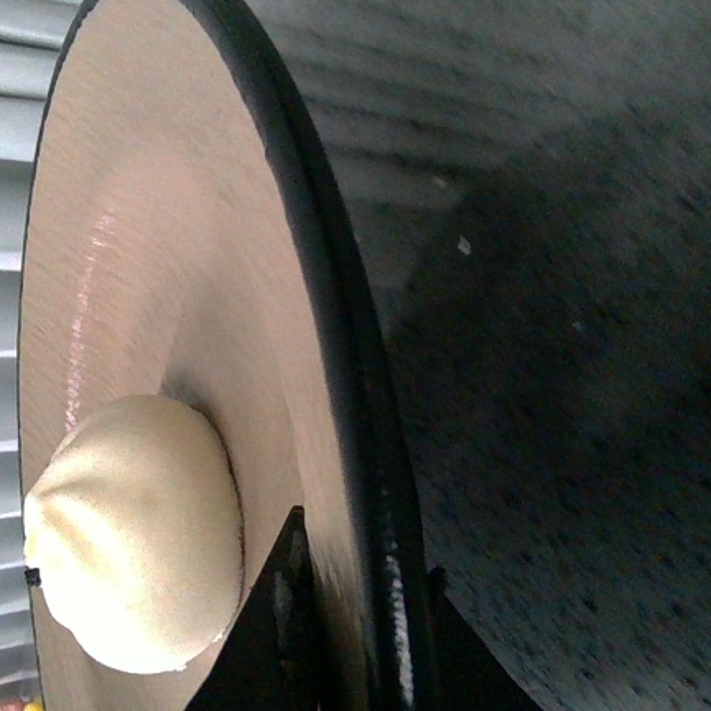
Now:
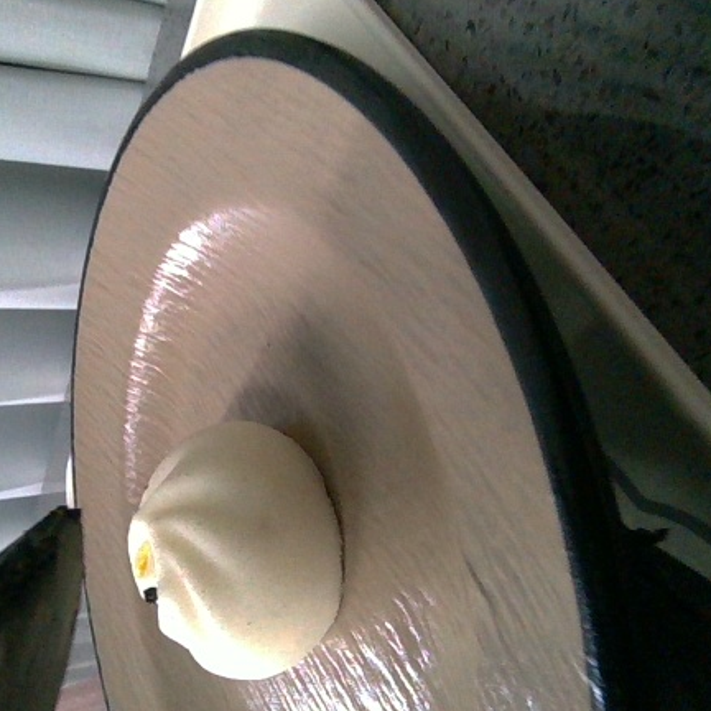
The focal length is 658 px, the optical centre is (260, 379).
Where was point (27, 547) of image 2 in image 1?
on the gripper
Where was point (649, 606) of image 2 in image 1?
on the gripper
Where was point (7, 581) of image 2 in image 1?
on the gripper
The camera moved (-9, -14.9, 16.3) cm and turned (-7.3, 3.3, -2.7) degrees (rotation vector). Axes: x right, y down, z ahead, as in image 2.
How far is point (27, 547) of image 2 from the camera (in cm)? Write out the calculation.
Same point in image 1: it moves with the camera, so can't triangulate
Depth by eye ≈ 8.5 cm
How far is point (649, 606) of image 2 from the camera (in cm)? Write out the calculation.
Same point in image 1: it moves with the camera, so can't triangulate
Depth by eye ≈ 7.9 cm
